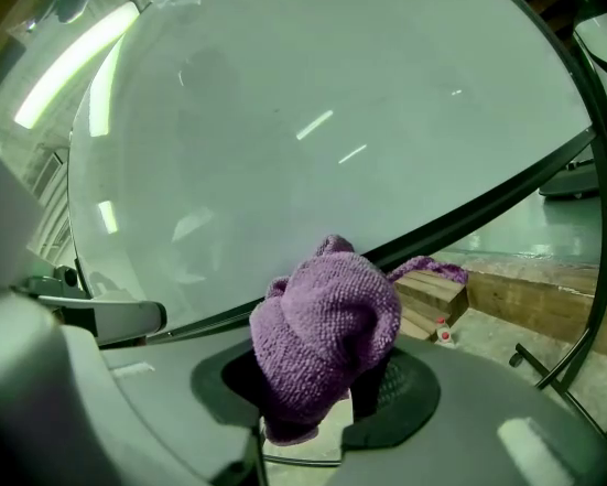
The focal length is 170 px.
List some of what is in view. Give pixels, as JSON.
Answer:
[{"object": "bunched purple cloth", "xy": [324, 331]}]

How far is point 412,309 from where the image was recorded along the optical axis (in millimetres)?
904

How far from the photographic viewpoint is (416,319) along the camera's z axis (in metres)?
0.812

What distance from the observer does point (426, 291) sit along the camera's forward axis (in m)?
0.848

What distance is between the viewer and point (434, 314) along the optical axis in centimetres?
76.1

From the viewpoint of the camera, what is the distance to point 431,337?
0.652 m

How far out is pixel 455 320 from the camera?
0.695 m
